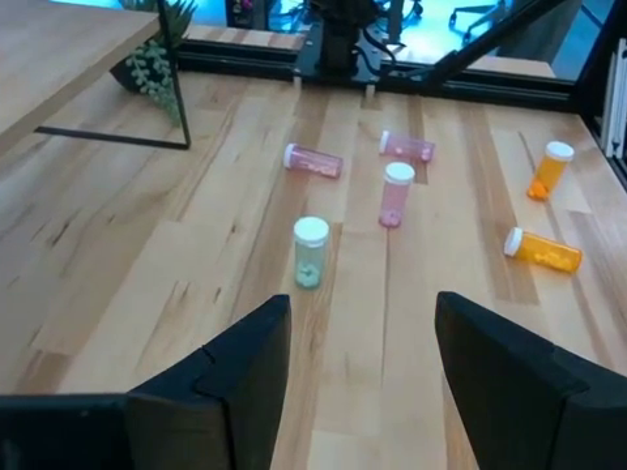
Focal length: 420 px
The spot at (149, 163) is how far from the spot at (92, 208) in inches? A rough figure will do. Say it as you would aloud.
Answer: Three inches.
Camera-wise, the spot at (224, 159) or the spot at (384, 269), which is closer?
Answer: The spot at (384, 269).
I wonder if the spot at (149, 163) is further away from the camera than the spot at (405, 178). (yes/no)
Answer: Yes.
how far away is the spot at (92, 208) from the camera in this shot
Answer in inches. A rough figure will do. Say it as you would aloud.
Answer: Seventeen inches.
